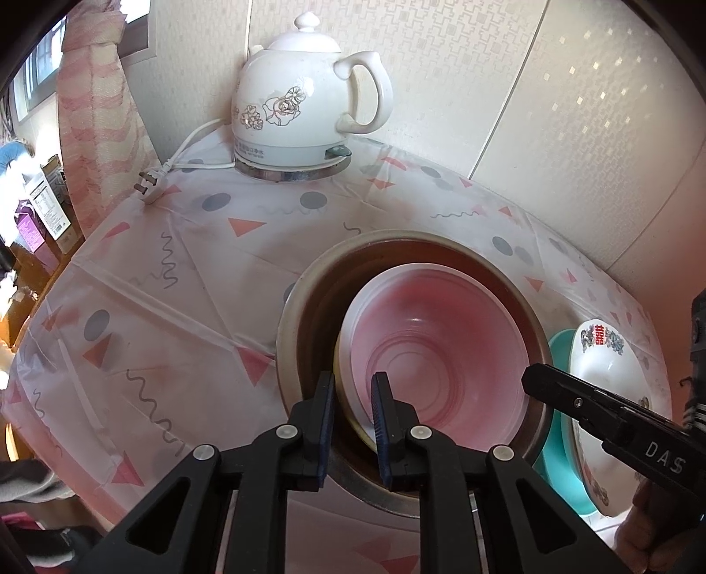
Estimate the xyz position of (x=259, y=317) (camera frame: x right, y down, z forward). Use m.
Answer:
(-0.063, 0.007, 0.178)

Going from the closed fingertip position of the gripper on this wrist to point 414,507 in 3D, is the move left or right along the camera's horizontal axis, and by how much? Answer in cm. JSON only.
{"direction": "right", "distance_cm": 2.7}

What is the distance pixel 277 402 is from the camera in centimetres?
15.1

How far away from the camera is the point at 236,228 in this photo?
21.8 centimetres

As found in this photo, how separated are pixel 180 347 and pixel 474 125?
1.419 feet

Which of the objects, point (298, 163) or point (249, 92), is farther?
point (298, 163)

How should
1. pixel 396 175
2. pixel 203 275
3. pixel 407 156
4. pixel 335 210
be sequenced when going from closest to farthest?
pixel 203 275
pixel 335 210
pixel 396 175
pixel 407 156

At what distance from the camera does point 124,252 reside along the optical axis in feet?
0.60

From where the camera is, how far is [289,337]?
123 mm

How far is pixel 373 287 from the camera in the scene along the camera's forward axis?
140 millimetres

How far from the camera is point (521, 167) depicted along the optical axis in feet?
1.04

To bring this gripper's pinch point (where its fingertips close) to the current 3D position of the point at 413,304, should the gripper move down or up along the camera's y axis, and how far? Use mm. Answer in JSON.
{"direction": "up", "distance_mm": 37}

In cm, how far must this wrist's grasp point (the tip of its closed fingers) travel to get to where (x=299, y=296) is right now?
4.8

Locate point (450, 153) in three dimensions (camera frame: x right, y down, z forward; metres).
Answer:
(0.152, -0.234, 0.343)

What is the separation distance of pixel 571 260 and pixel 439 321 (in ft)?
1.10

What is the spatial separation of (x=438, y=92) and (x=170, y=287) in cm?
39.3

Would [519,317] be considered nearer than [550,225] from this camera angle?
Yes

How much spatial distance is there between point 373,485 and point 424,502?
0.155ft

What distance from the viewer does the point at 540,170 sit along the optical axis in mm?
305

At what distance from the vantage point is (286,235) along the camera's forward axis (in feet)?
0.73

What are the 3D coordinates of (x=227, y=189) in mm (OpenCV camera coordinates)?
(-131, -125, 246)

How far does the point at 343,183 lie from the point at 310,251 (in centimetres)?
11.2

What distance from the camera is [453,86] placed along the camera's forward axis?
254mm

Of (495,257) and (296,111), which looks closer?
(296,111)

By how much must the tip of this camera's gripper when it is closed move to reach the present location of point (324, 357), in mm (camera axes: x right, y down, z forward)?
(-13, -9, 5)

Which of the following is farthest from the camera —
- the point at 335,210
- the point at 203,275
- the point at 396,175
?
the point at 396,175

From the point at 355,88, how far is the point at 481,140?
212 mm
